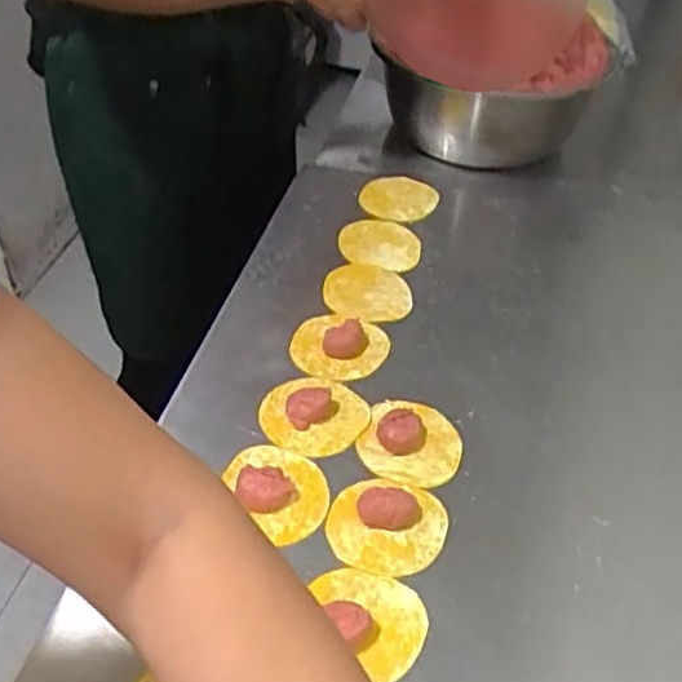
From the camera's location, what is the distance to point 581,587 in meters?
0.547

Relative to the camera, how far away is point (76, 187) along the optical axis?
1.037m

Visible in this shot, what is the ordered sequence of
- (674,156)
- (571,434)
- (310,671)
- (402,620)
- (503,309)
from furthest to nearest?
(674,156), (503,309), (571,434), (402,620), (310,671)

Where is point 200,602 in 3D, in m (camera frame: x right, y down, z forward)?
(-0.050, 0.093, 0.275)

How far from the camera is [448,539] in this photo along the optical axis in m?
0.573

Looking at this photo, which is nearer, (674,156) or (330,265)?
(330,265)

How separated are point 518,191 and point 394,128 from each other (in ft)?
0.703

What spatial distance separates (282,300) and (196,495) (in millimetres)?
486

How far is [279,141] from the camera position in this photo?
3.223 ft

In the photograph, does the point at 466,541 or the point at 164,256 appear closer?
the point at 466,541

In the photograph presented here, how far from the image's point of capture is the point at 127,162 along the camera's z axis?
39.27 inches

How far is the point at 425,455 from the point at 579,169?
492 mm

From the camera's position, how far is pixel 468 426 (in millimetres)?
647

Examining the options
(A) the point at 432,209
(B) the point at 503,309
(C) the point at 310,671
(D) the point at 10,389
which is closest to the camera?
(D) the point at 10,389

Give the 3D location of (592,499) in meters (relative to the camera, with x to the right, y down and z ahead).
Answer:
(0.189, 0.119, 0.583)

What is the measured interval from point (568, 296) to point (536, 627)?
33.6 cm

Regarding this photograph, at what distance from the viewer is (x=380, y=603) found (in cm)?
51.8

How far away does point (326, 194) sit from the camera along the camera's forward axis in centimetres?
91.3

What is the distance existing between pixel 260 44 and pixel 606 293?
0.513 metres

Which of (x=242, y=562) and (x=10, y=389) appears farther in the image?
(x=242, y=562)

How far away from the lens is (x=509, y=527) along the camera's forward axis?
0.572 metres

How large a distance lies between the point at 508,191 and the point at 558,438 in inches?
14.30

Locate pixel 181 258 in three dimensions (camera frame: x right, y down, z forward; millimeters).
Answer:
(-212, -109, 1034)
